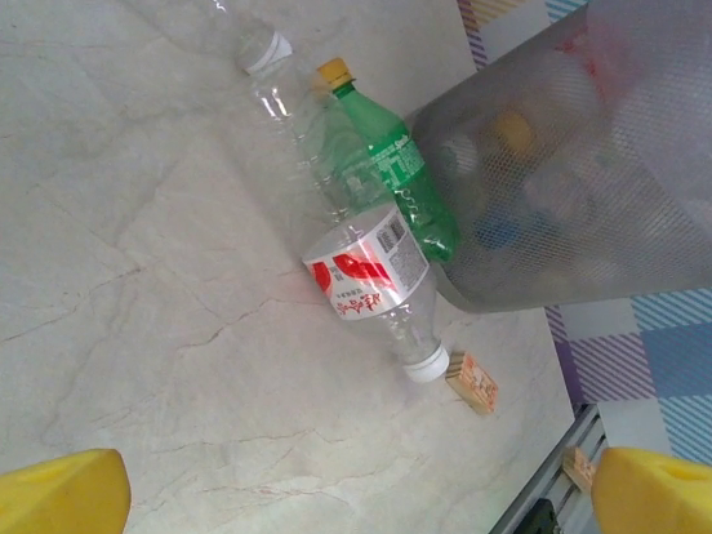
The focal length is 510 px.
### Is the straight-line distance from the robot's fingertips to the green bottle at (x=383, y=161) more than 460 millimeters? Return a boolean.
false

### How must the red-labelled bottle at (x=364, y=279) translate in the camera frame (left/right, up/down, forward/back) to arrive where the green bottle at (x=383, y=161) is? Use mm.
13 right / 78 up / 31 forward

